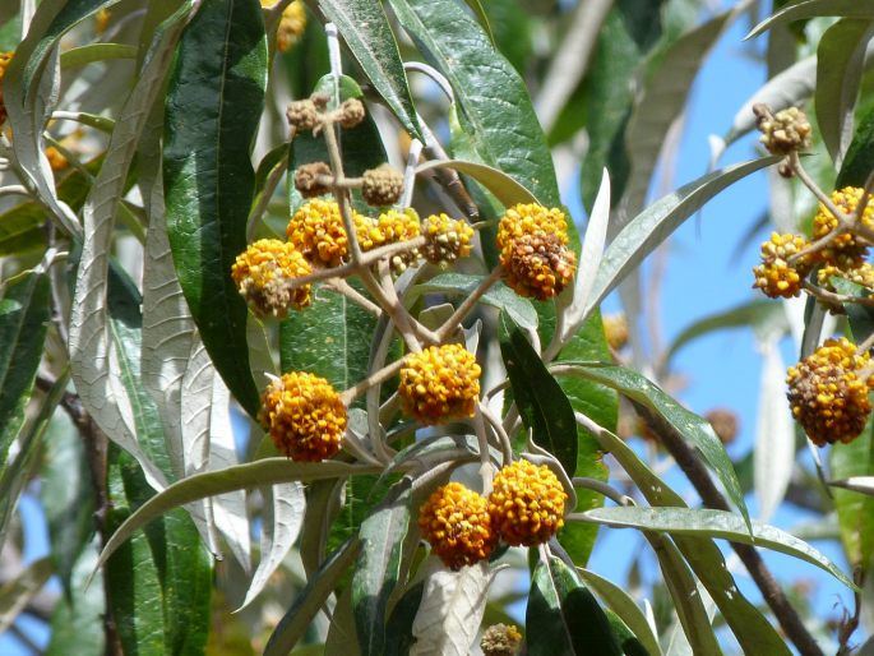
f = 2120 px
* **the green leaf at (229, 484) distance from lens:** 479 mm
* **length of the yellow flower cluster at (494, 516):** 31 mm
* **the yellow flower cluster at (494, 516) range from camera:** 445 mm
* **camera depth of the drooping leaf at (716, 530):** 459 mm
